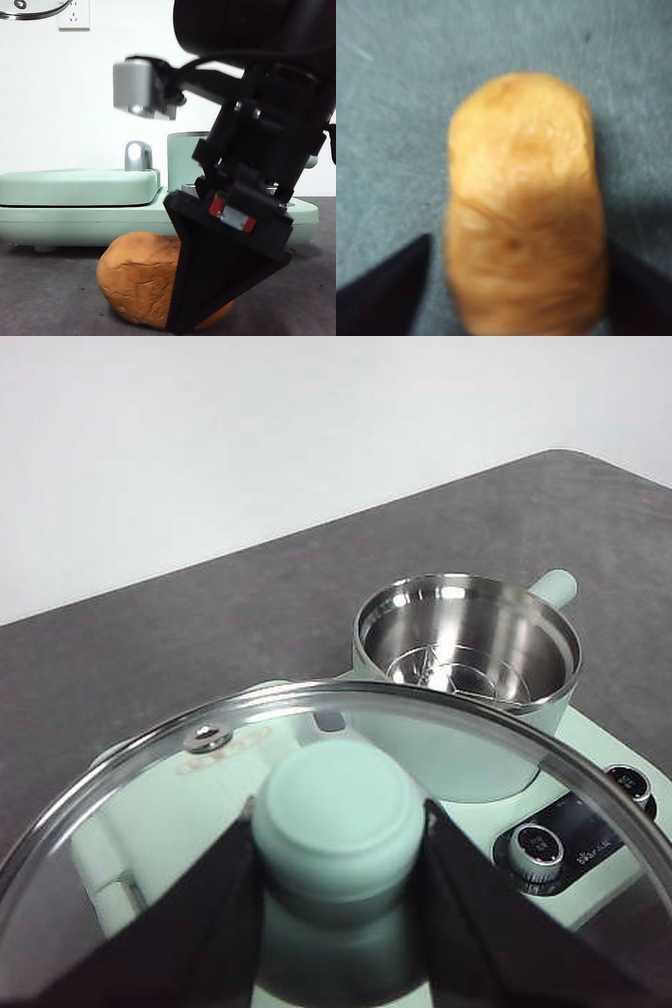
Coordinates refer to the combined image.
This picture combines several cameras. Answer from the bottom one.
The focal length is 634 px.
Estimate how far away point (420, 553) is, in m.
0.801
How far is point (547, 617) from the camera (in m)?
0.472
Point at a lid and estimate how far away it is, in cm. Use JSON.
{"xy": [159, 797], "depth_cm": 17.5}
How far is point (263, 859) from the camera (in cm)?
10.1
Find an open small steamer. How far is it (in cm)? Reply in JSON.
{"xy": [470, 651], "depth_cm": 51.3}
